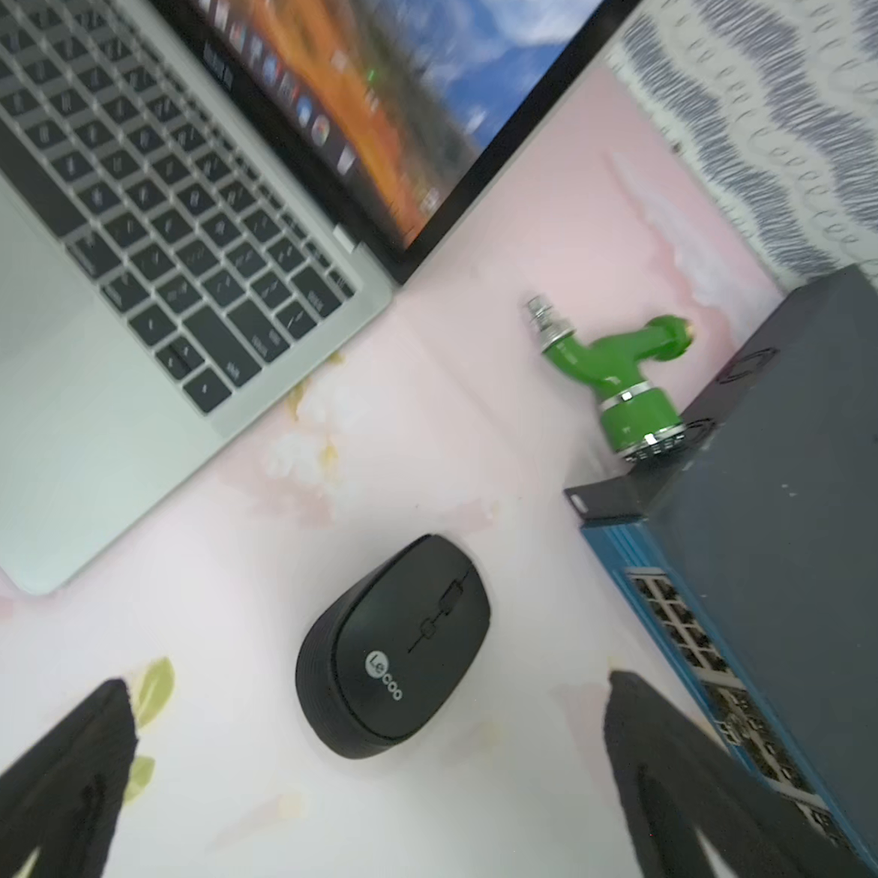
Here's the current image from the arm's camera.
Question: Before grasping the laptop, does the gripper need to go left? Return a boolean.
Answer: True

Question: What's the approach distance from the fingertips to the black mouse? Use a full sentence.
Answer: The approach-axis offset between the TCP and the black mouse is 89 millimeters.

Question: What is the vertical displacement of the laptop from the gripper axis in the tool frame? Use a full sentence.
Answer: In the wrist view, the vertical jog that puts the tool tip in line with the laptop is 67 millimeters up.

Question: Along the approach vector, what's the offset from the TCP to the laptop? Use a full sentence.
Answer: The fingertips would come level with the laptop after a forward move of 194 millimeters.

